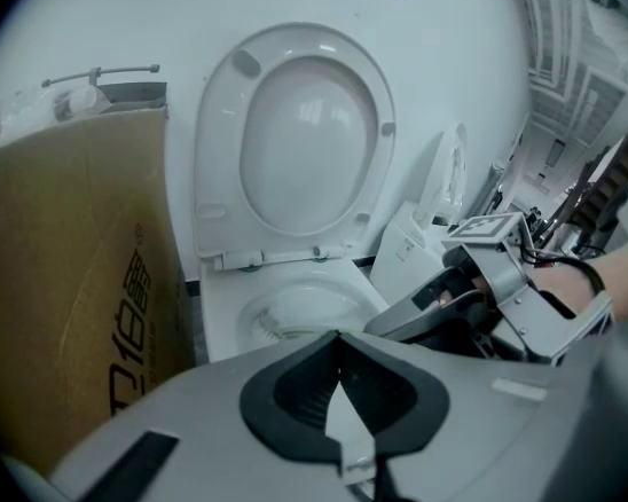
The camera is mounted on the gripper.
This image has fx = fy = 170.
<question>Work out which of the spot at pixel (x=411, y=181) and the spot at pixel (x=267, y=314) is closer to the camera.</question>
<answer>spot at pixel (x=267, y=314)</answer>
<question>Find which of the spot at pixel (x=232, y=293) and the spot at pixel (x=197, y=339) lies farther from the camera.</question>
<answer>spot at pixel (x=197, y=339)</answer>
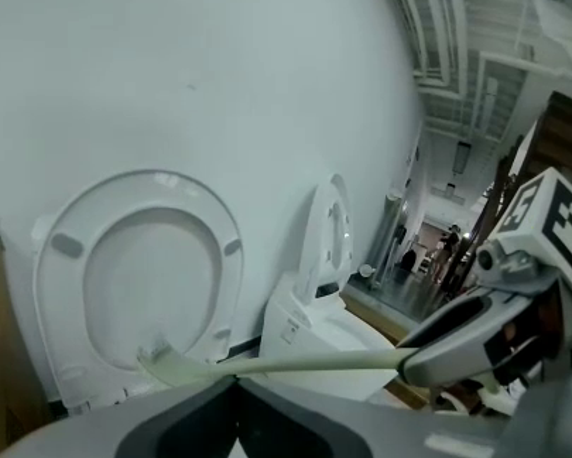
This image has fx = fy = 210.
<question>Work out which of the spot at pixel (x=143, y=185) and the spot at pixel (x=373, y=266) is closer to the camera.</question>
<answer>spot at pixel (x=143, y=185)</answer>
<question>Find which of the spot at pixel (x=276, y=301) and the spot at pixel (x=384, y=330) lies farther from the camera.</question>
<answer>spot at pixel (x=384, y=330)</answer>
